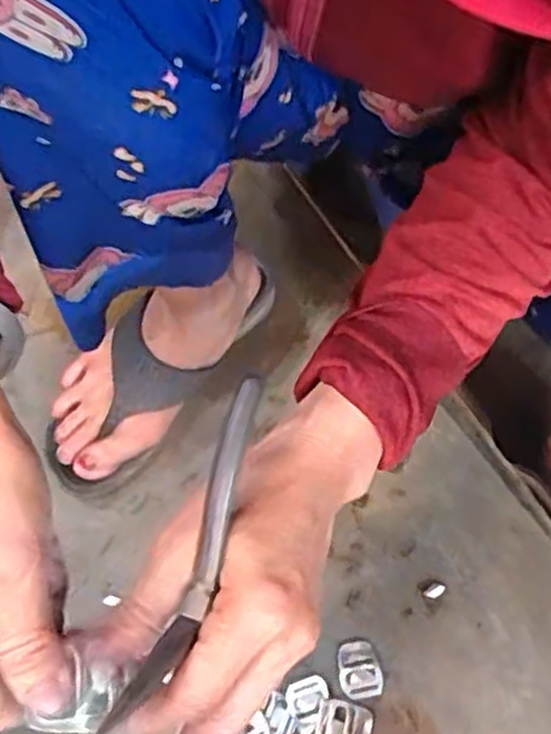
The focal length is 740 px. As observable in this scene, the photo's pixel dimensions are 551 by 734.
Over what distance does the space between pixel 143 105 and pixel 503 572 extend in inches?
16.42

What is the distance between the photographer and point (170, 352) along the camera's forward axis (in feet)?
1.796

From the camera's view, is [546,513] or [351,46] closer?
[351,46]

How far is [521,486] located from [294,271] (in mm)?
267

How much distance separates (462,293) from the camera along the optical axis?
33.0 cm

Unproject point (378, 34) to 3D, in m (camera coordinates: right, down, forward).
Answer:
(0.038, -0.117, 0.274)

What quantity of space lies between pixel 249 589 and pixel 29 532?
7.4 cm

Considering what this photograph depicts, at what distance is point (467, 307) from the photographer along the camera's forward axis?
0.330 metres

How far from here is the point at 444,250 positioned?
33.8cm

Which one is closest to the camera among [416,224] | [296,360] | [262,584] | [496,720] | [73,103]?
[262,584]

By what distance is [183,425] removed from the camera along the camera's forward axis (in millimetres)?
598

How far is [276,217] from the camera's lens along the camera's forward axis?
2.210 ft

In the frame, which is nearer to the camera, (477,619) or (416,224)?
(416,224)

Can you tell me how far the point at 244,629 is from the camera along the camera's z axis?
24.7 cm

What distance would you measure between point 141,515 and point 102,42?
0.384 m

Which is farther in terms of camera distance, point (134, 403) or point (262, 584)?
point (134, 403)

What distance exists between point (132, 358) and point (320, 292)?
0.573ft

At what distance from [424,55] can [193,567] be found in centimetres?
20.0

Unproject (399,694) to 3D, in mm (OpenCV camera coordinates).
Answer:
(89, 236, 505)

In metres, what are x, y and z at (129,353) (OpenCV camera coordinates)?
(-0.110, -0.008, 0.576)

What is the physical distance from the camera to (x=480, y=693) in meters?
0.503

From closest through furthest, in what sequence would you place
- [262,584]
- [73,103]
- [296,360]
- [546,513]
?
[262,584] < [73,103] < [546,513] < [296,360]

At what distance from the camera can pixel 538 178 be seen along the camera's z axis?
0.330 meters
